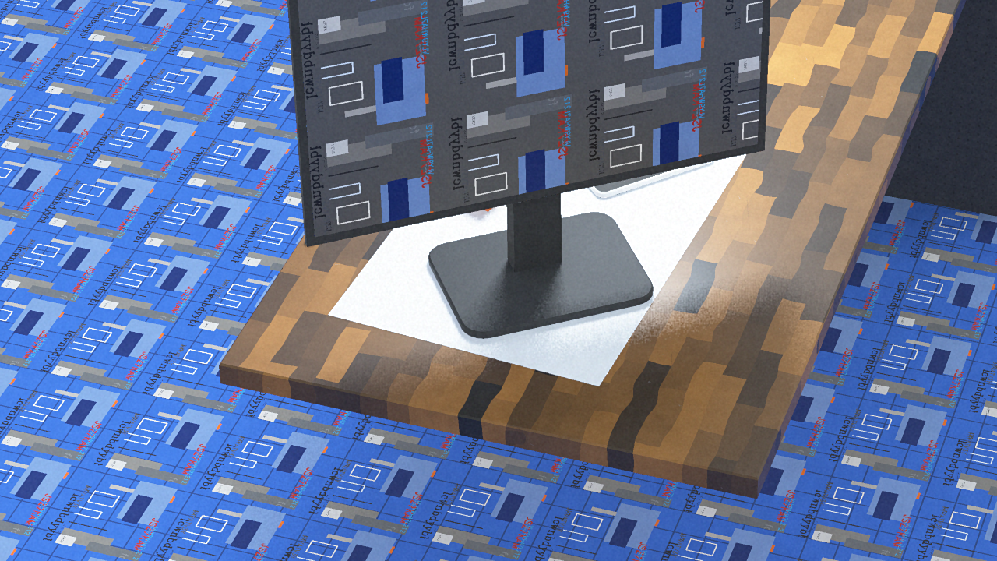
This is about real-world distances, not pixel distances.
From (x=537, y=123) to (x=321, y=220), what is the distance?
252 mm

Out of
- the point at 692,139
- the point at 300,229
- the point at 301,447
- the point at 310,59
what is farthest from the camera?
the point at 300,229

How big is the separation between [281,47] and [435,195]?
1929 millimetres

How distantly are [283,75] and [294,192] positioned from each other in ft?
1.077

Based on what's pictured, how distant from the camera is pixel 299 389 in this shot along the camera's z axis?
129.81 inches

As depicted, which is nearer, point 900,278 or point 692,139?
point 692,139

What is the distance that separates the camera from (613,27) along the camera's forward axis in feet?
10.642

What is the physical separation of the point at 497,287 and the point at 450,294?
5.2cm

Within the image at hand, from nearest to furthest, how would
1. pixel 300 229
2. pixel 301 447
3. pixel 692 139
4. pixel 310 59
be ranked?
pixel 310 59, pixel 692 139, pixel 301 447, pixel 300 229

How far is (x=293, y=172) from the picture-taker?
4.902 meters

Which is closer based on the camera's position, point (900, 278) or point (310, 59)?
point (310, 59)

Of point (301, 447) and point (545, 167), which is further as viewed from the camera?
point (301, 447)

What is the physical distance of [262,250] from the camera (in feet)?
15.563

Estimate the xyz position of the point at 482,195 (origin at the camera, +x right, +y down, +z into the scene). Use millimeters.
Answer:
(-17, -91, 3322)

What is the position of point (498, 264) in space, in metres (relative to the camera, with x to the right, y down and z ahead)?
(0.000, -0.018, 3.425)

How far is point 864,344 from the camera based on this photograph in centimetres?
453.5

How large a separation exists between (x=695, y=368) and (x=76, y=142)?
193.1 cm

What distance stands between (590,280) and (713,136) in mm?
208

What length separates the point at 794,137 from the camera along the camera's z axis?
3.622 m

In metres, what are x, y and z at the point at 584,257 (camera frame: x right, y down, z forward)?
(0.096, -0.026, 3.432)

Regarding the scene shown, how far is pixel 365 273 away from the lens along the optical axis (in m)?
3.433

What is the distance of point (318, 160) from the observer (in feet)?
10.581

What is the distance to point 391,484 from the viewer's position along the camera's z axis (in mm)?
4315
